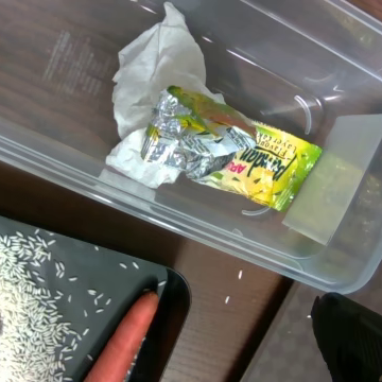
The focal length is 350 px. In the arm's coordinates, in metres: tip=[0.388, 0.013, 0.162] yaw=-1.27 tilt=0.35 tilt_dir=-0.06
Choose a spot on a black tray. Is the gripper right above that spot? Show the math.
Black tray: pixel (112, 273)
Where the gripper would land: (121, 207)
Offset right in the picture ≈ -0.007 m
Offset up in the picture ≈ -0.052 m
Picture right, in the arm's axes = (cos(yaw), sin(yaw)) = (cos(-1.27), sin(-1.27)) = (0.296, -0.955)
Picture up, in the arm's axes = (-sin(yaw), cos(yaw)) = (0.955, 0.296)
Move = offset right * picture right + offset up * picture up = -0.007 * (0.296, -0.955) + (-0.052) * (0.955, 0.296) = (-0.052, -0.009) m
New position = tip + move = (0.388, 0.013) + (-0.052, -0.009) = (0.336, 0.004) m
Length of the move = sqrt((-0.052)^2 + (-0.009)^2) = 0.053 m
Lined up (within 0.02 m)? 0.053 >= 0.02, so no
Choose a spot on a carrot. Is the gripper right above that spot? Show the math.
Carrot: pixel (127, 339)
Where the gripper would land: (121, 207)
Offset right in the picture ≈ 0.004 m
Offset up in the picture ≈ -0.099 m
Picture right, in the arm's axes = (cos(yaw), sin(yaw)) = (cos(-1.27), sin(-1.27)) = (0.296, -0.955)
Picture up, in the arm's axes = (-sin(yaw), cos(yaw)) = (0.955, 0.296)
Move = offset right * picture right + offset up * picture up = 0.004 * (0.296, -0.955) + (-0.099) * (0.955, 0.296) = (-0.093, -0.033) m
New position = tip + move = (0.388, 0.013) + (-0.093, -0.033) = (0.295, -0.020) m
Length of the move = sqrt((-0.093)^2 + (-0.033)^2) = 0.099 m
Lined up (within 0.02 m)? 0.099 >= 0.02, so no
